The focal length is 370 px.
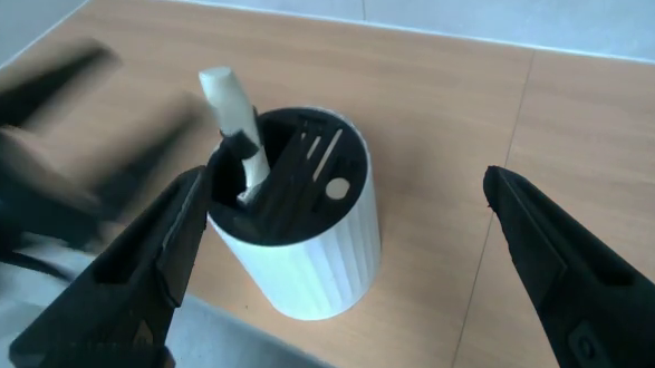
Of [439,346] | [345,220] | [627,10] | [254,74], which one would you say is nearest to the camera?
[345,220]

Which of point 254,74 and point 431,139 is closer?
point 431,139

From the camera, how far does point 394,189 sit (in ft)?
1.685

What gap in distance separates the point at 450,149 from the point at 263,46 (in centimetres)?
46.6

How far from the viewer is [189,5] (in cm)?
94.2

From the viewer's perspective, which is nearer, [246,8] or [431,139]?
[431,139]

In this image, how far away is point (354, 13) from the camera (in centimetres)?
72.4

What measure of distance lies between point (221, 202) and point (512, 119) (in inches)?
18.13

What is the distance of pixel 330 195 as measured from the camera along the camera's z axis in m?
0.302

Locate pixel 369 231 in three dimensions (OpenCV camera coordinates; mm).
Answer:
(41, 47, 358)

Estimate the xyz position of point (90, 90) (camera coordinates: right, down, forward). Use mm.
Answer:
(-520, -205, 787)

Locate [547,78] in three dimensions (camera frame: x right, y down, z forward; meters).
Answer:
(0.360, -0.173, 0.595)

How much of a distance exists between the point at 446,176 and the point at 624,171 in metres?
0.224

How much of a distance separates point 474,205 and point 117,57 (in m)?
0.850

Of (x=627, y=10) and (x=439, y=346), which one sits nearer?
(x=439, y=346)

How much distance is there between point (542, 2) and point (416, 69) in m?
0.211

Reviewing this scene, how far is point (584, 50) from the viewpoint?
1.960ft

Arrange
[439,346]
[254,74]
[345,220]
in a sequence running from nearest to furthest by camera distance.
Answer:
[345,220], [439,346], [254,74]

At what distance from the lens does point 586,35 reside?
579 mm

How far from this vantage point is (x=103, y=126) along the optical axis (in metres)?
0.705

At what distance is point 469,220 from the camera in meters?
0.468

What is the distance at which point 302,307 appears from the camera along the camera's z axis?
38.7 centimetres

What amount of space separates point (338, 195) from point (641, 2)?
552 millimetres
